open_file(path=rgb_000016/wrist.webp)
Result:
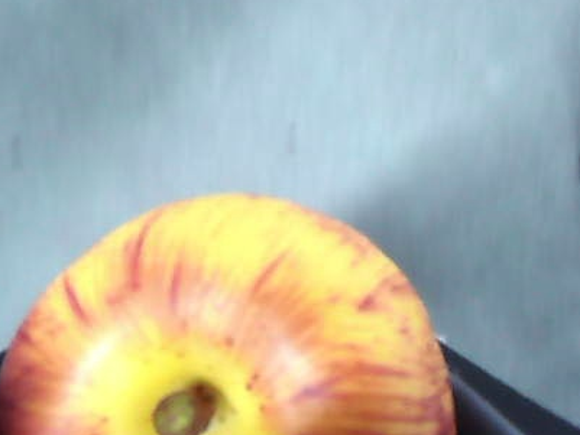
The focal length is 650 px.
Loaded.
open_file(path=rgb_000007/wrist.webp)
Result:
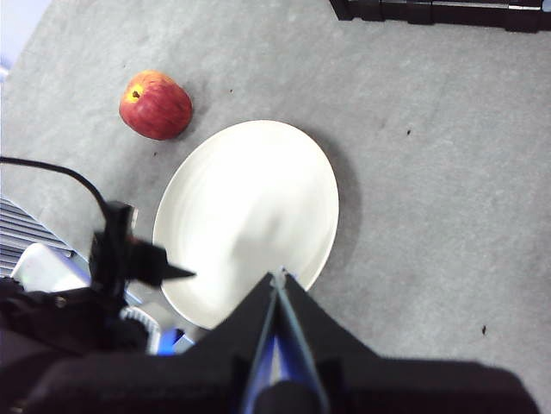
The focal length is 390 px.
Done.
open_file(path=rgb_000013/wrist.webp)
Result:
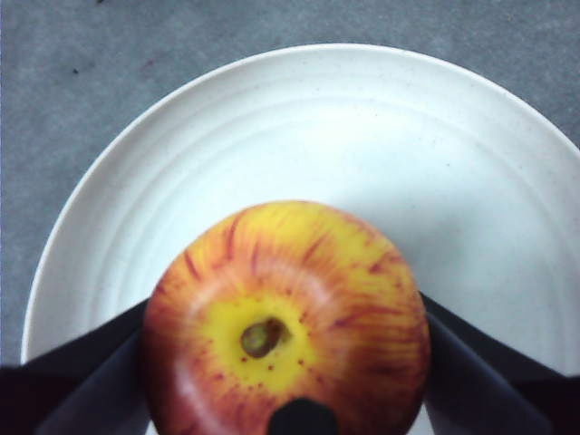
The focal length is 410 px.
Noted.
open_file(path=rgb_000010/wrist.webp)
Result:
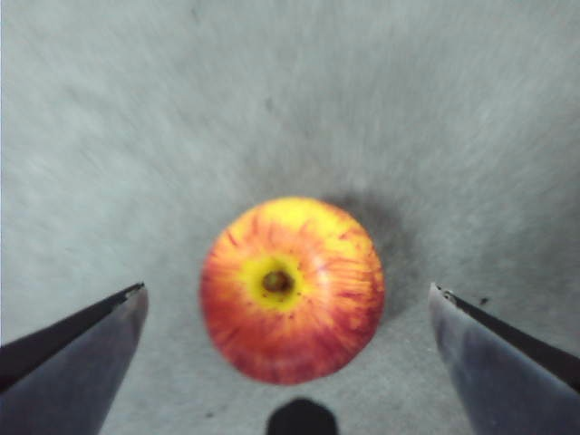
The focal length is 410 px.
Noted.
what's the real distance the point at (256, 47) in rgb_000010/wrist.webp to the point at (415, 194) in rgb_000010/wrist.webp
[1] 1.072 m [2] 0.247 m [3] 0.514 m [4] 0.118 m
4
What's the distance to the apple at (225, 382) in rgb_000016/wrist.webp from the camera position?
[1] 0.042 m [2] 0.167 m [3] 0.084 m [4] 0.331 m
3
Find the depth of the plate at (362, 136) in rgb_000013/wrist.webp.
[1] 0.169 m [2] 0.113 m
1
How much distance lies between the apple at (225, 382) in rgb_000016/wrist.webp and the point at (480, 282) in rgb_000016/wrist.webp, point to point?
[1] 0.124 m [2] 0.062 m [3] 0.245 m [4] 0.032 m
3
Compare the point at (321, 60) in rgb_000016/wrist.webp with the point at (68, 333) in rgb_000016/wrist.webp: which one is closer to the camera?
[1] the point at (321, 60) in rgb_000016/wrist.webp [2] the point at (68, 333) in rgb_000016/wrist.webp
2
